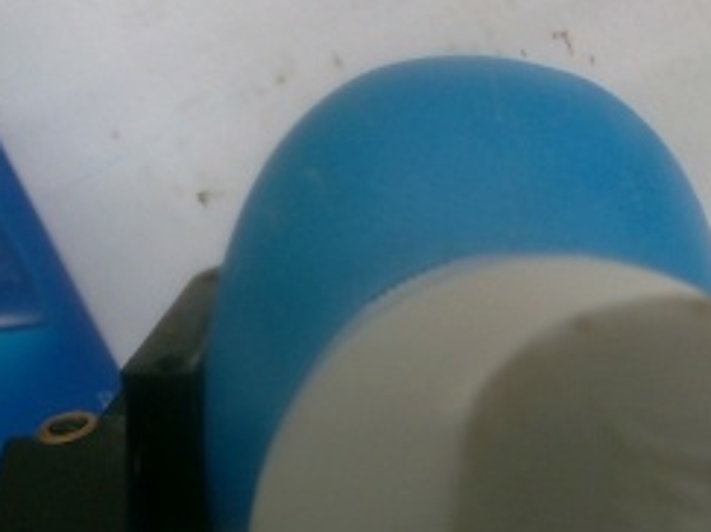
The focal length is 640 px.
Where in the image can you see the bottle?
(454, 226)

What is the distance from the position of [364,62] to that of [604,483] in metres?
0.317

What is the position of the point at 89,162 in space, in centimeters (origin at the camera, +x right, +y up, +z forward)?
(-14.4, 5.6, 34.8)

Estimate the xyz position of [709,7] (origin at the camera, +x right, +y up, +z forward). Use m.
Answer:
(0.194, 0.142, 0.344)

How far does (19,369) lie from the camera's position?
10.30 inches

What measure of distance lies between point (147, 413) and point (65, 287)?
279 millimetres

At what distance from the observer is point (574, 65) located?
1.134ft

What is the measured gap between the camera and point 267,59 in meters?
0.346

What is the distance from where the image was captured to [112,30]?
13.62 inches

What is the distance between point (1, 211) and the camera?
31.2 centimetres

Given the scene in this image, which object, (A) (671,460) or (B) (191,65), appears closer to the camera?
(A) (671,460)

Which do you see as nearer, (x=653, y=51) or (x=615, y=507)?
(x=615, y=507)

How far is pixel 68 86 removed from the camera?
34.7 centimetres

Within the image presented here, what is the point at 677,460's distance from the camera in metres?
0.057

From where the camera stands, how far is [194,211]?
34.9cm

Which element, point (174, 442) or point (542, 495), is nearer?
point (542, 495)

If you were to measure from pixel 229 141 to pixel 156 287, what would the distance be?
0.089 m

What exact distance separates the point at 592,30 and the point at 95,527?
0.355 meters
